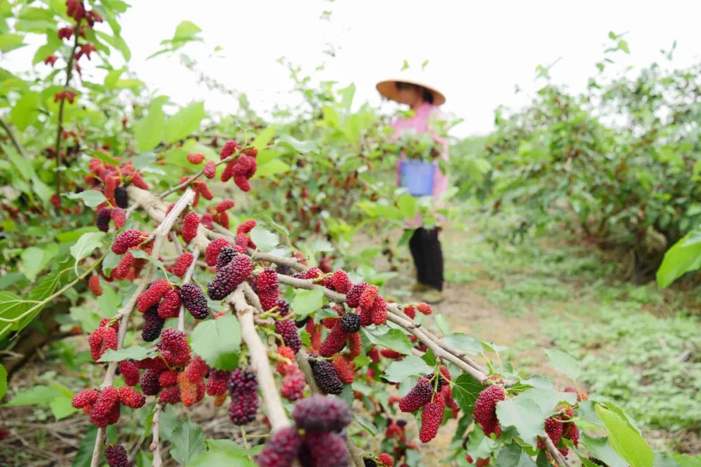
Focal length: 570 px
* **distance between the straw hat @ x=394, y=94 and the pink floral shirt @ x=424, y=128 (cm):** 32.9
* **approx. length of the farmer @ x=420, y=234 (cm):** 157.9
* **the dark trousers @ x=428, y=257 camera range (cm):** 430.9
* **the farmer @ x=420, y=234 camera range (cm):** 429.5
